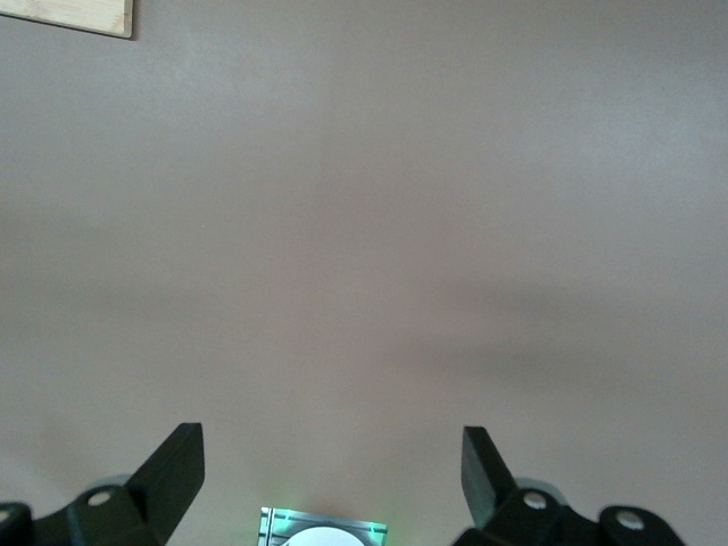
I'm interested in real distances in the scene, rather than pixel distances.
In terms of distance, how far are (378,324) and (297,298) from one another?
11.4 cm

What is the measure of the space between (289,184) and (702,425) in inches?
26.77

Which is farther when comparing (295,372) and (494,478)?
(295,372)

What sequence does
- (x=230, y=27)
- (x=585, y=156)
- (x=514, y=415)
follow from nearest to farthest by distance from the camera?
1. (x=230, y=27)
2. (x=585, y=156)
3. (x=514, y=415)

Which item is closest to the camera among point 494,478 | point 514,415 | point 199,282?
point 494,478

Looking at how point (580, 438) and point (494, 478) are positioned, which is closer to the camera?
point (494, 478)

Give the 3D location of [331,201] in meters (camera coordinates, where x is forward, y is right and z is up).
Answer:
(0.557, -0.045, 0.092)

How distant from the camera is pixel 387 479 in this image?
2.183ft

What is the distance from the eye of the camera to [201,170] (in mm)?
548

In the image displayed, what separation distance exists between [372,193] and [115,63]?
341 mm

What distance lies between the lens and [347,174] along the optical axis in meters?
0.55

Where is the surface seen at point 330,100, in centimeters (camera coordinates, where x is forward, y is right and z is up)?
(52.5, -4.4, 20.8)

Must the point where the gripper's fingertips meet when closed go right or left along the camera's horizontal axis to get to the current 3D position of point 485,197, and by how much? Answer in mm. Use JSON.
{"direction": "right", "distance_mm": 160}

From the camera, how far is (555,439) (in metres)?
0.64

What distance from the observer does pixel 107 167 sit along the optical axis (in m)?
0.55

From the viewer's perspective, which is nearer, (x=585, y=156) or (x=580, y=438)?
(x=585, y=156)

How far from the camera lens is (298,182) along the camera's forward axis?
55.1cm

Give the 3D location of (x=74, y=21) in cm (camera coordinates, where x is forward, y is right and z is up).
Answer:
(49.8, -33.3, 28.9)

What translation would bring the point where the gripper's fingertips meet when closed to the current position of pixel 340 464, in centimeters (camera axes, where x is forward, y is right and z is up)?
(49.6, -2.9, -22.6)

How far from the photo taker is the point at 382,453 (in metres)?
0.65

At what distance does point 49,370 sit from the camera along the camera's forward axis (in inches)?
24.48

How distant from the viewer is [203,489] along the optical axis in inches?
26.54

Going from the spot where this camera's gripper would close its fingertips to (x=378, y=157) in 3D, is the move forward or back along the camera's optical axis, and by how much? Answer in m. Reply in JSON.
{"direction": "forward", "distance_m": 0.378}

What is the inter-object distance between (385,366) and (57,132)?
1.685ft

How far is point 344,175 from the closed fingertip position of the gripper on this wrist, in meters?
0.43

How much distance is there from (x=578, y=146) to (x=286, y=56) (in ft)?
1.21

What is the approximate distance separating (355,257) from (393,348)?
0.14 metres
